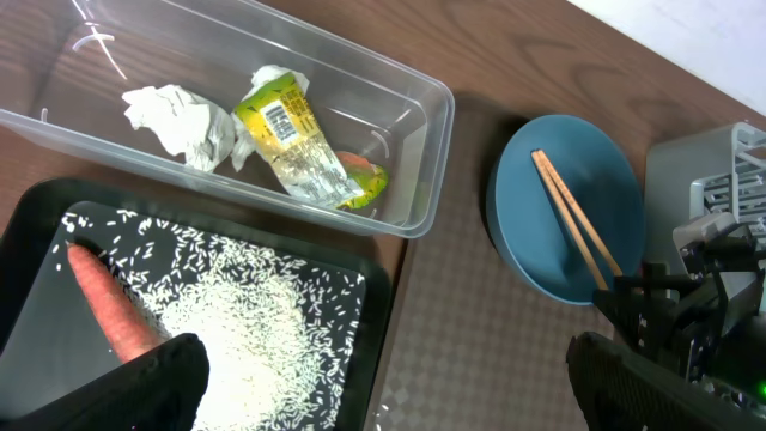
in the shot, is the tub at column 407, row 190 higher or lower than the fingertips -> Higher.
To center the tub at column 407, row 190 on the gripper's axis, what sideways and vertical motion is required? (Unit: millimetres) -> 19 mm right, 60 mm down.
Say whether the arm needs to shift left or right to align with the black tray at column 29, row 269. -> Left.
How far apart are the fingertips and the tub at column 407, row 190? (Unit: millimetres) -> 258 mm.
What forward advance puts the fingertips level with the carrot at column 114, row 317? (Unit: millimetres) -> 148 mm.
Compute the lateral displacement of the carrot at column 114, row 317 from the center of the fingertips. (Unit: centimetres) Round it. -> 20 cm left.
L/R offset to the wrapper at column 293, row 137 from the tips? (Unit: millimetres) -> 75 mm left.
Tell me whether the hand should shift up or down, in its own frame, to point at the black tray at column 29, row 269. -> Down.
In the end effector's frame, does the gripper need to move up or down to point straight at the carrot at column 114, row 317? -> Down.
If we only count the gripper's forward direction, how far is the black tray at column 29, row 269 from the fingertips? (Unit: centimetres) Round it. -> 16 cm.
